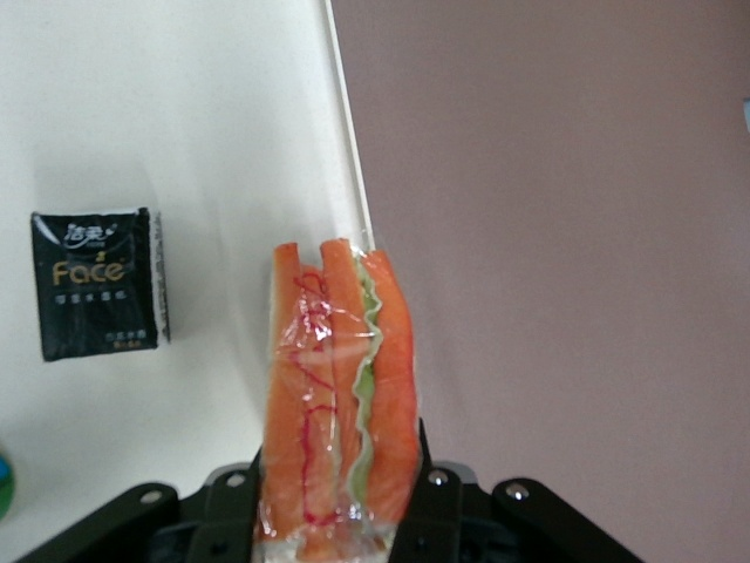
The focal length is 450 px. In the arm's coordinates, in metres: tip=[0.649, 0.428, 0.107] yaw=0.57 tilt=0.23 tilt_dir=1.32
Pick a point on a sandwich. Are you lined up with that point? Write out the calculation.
Sandwich: pixel (340, 398)
Spot straight below the gripper: (351, 437)
Error right in the picture ~ -0.006 m
Error up in the picture ~ 0.022 m
Picture right, in the arm's axes = (cos(yaw), sin(yaw)) = (cos(0.57), sin(0.57)) = (0.842, 0.540)
Picture up, in the arm's axes = (-sin(yaw), cos(yaw)) = (-0.540, 0.842)
Move = error right * picture right + error up * picture up = -0.006 * (0.842, 0.540) + 0.022 * (-0.540, 0.842) = (-0.017, 0.015) m
Goal = tip + move = (0.649, 0.428) + (-0.017, 0.015) = (0.632, 0.443) m
Length of the move = sqrt((-0.017)**2 + 0.015**2) = 0.023 m
Lined up (within 0.02 m)? 0.023 >= 0.02, so no
